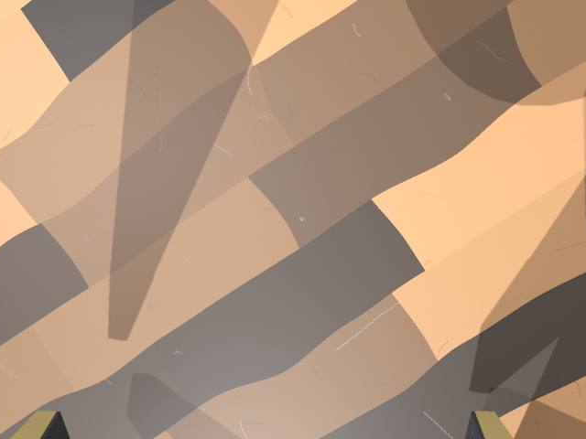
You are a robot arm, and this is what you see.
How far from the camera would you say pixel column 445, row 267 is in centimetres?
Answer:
roughly 11.1cm
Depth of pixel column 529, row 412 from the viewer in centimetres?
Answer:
roughly 11.4cm
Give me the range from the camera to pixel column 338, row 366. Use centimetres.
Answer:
roughly 11.9cm
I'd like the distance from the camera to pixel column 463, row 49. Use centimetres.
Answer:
roughly 10.3cm
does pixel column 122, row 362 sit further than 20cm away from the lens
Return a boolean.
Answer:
false
